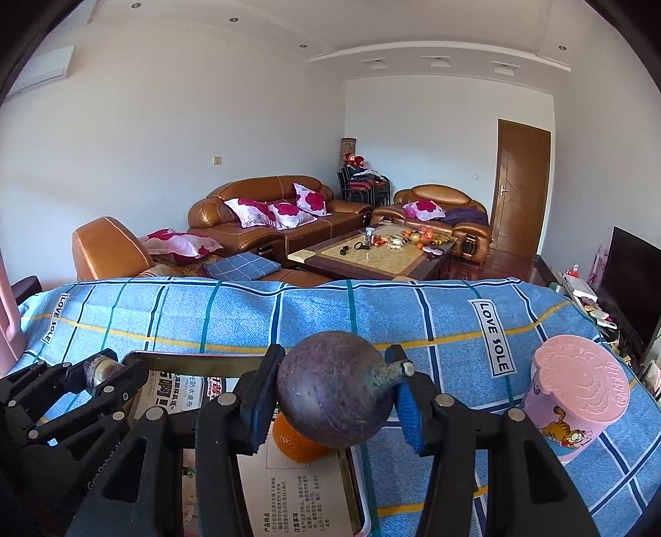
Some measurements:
does the spot at column 412, row 469 exceed 0.077 m in distance from the camera
(Y/N)
Y

does the spot at column 216, row 125 exceed 1 m in distance from the camera
(Y/N)
Y

does the spot at column 135, row 286 exceed 0.1 m in distance from the camera
(Y/N)
Y

does the spot at column 270, row 112 exceed 4 m in distance from the camera
(Y/N)
N

does the spot at column 261, row 164 exceed 1.4 m in distance from the camera
(Y/N)
Y

does the spot at column 498, row 198 exceed 1.7 m in distance from the camera
(Y/N)
Y

